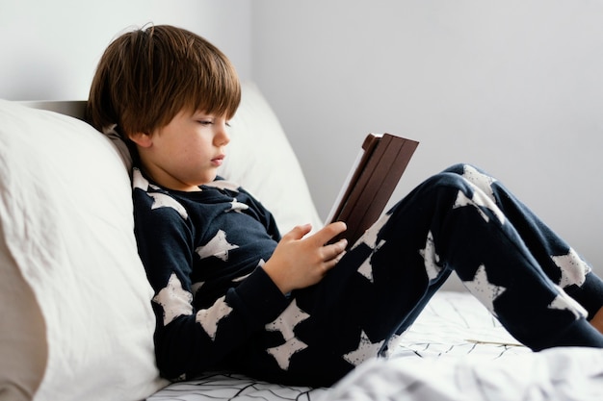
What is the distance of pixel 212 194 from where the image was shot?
4.42 ft

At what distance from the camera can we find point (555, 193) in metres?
2.10

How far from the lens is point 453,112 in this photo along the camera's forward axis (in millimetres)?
2154

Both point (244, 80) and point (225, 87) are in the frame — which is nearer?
point (225, 87)

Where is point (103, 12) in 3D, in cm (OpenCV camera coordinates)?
(-41, -39, 154)

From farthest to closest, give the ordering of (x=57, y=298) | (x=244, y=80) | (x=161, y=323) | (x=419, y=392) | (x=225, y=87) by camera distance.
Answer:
1. (x=244, y=80)
2. (x=225, y=87)
3. (x=161, y=323)
4. (x=57, y=298)
5. (x=419, y=392)

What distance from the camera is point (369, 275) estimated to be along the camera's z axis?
3.47ft

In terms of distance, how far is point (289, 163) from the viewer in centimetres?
179

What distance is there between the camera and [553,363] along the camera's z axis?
745mm

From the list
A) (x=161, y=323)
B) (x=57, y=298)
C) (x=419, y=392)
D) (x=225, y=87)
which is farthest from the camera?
(x=225, y=87)

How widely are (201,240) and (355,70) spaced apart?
114 cm

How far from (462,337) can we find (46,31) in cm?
97

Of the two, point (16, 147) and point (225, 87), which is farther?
point (225, 87)

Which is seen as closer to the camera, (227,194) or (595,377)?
(595,377)

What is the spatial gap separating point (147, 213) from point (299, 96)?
121 cm

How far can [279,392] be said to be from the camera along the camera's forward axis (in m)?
1.09

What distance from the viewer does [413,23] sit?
216 centimetres

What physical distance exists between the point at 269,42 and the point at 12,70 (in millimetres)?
1147

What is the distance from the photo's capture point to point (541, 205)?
83.4 inches

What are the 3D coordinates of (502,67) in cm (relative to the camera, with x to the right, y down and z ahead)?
(57, -38, 210)

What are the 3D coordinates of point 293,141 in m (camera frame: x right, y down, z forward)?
(-0.03, -0.18, 2.32)

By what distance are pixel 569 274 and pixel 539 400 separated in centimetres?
49

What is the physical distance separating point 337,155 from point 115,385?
140 centimetres
